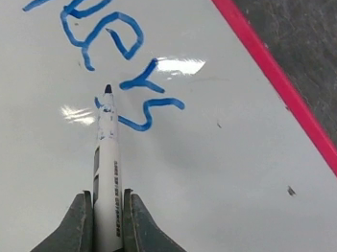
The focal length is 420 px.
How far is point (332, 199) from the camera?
18.2cm

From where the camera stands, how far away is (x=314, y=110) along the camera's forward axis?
1.351 feet

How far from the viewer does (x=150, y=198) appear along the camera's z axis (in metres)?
0.20

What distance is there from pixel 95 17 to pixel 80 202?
0.09 metres

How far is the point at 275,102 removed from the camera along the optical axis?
17.5 cm

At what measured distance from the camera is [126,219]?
12.2 cm

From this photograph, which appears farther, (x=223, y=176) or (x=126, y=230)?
(x=223, y=176)

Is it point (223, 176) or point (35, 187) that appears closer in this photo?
point (223, 176)

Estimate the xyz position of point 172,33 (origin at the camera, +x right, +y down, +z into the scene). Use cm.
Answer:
(0.1, -3.8, 17.5)

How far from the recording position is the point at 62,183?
0.22 metres

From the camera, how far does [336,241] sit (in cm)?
18.8

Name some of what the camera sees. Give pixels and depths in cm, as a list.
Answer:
- slim marker [105, 158]: 14.8 cm

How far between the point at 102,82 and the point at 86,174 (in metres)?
0.05

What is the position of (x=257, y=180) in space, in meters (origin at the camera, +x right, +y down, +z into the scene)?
(0.038, 0.024, 0.187)

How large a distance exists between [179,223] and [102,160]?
2.95 inches

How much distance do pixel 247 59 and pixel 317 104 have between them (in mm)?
264

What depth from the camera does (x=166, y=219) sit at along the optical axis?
20.7cm

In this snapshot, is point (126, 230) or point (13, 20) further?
point (13, 20)
